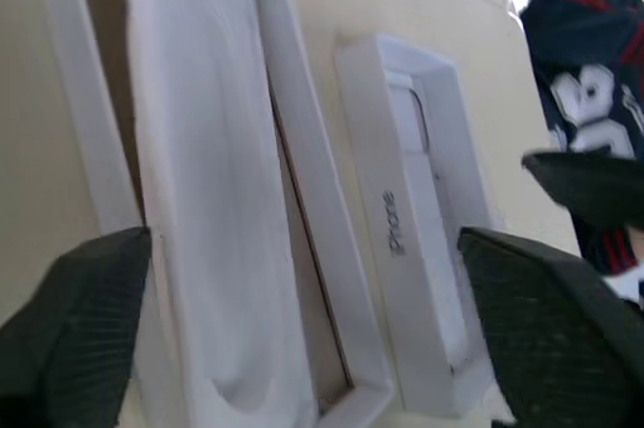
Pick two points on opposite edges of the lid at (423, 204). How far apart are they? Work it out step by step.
True size ≈ 19.6 cm
Edges: (392, 38), (464, 414)
Size in the image = √((464 - 392)² + (414 - 38)²) = 383 px
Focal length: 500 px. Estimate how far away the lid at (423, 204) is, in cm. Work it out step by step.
Distance from the camera = focal length × true size / size in the image = 500 × 19.6 / 383 = 25.6 cm
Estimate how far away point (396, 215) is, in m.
0.25
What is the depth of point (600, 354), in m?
0.06
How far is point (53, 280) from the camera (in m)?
0.07
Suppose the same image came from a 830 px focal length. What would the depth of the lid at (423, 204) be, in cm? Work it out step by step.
Distance from the camera = focal length × true size / size in the image = 830 × 19.6 / 383 = 42.5 cm
